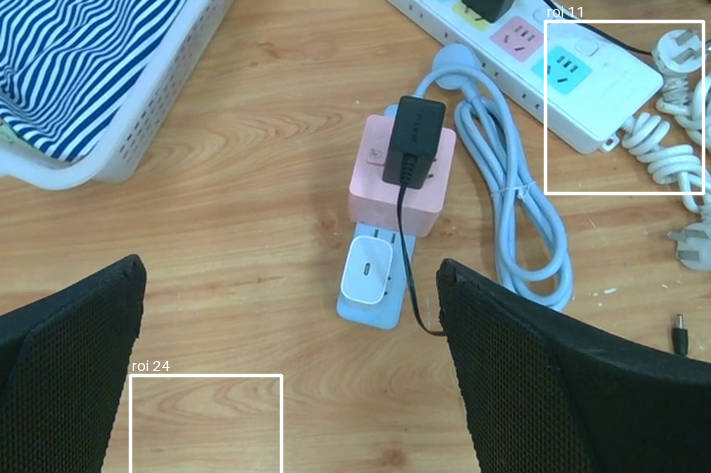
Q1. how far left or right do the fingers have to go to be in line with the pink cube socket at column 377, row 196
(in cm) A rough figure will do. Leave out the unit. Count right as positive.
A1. +5

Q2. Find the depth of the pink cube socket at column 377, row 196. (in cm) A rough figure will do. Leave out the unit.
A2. 31

